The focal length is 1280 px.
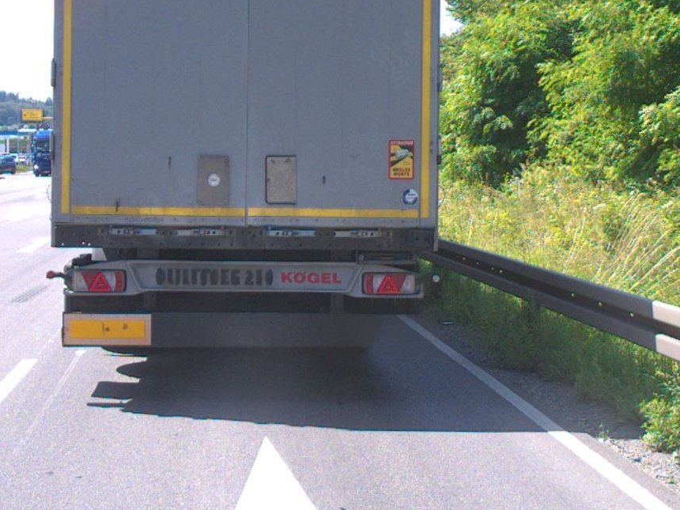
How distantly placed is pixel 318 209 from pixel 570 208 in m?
13.3

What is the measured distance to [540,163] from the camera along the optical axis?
94.2 feet

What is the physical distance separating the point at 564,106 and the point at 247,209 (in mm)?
19187

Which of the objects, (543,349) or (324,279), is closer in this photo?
(324,279)

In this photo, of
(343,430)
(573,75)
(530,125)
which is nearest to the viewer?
(343,430)

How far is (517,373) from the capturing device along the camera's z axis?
10.1 meters

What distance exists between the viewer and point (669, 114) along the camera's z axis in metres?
20.0

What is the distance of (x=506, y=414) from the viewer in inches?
328

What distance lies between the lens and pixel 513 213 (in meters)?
22.5

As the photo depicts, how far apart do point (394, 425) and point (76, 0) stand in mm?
3283

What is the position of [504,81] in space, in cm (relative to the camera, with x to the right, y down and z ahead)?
(377, -378, 2937)

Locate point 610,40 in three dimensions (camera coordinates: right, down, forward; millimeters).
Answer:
(4548, -3443, 21689)

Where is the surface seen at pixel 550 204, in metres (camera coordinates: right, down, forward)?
(3.64, -0.85, 22.45)

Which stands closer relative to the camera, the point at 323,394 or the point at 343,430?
the point at 343,430

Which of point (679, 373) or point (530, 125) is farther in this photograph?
point (530, 125)

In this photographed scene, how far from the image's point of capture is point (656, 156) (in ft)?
71.2

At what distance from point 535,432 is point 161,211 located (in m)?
2.70

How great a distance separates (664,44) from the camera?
71.0 feet

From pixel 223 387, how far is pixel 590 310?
2.69 m

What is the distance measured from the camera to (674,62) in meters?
21.6

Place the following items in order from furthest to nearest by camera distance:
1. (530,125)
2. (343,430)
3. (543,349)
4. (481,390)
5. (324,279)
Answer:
1. (530,125)
2. (543,349)
3. (481,390)
4. (324,279)
5. (343,430)

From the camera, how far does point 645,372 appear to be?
8753 mm

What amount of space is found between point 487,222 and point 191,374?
15453 mm
